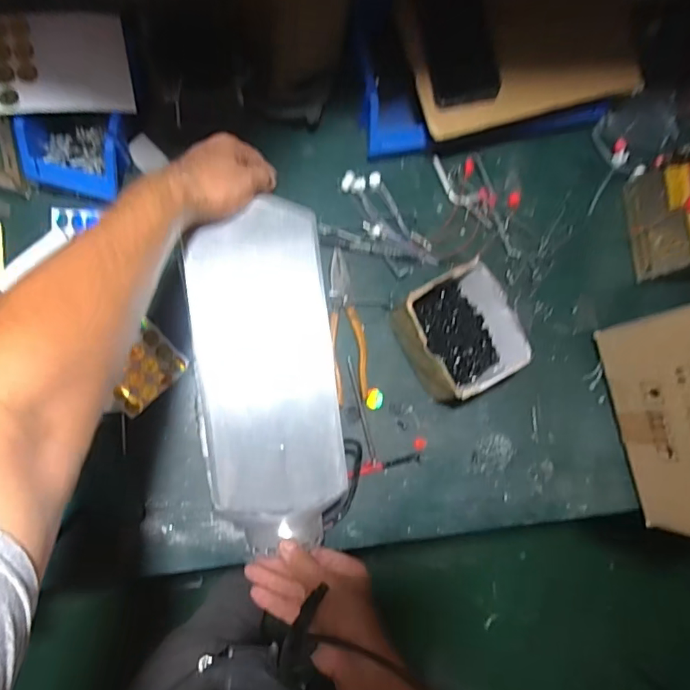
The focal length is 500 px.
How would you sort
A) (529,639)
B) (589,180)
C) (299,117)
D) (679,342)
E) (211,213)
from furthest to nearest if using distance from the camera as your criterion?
(529,639)
(589,180)
(299,117)
(679,342)
(211,213)

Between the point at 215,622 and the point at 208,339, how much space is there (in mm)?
633

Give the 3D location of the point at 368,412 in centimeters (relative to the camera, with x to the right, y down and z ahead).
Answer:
(2.9, 9.7, 67.5)

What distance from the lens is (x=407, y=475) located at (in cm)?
66.7

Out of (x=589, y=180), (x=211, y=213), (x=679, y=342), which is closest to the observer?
(x=211, y=213)

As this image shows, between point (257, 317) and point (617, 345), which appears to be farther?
point (617, 345)

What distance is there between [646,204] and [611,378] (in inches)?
9.82

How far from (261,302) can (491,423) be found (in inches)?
15.76

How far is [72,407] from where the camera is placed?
26.5 centimetres

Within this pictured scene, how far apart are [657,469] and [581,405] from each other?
0.406ft

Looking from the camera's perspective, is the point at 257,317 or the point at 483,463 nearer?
the point at 257,317

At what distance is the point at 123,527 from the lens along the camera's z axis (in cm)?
57.3

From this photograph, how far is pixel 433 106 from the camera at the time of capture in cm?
67.0

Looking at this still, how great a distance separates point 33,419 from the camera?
238 mm

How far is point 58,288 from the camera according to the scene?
27.5 cm

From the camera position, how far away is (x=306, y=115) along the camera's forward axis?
68.9 centimetres

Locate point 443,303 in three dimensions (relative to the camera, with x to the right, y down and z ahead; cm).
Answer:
(12.9, -5.0, 68.9)

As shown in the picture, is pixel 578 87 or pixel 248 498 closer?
pixel 248 498

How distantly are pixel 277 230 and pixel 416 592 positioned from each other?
1.179 metres

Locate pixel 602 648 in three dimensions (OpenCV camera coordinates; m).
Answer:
(0.737, 0.880, 1.393)

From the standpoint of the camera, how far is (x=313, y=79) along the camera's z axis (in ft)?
2.222

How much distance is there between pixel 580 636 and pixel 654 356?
3.798 feet

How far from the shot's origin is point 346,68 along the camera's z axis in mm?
705
